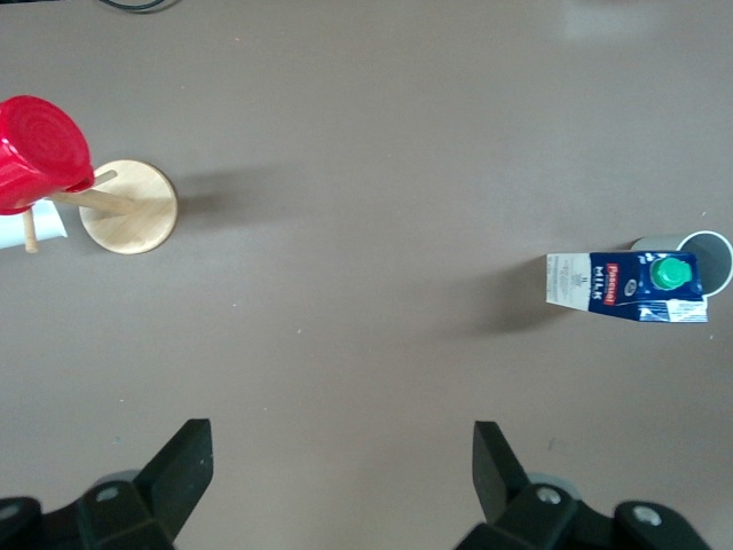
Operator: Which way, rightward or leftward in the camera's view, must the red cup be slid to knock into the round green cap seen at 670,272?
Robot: rightward
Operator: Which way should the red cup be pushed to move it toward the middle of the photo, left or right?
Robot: right
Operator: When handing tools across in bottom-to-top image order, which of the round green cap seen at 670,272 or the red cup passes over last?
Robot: the red cup
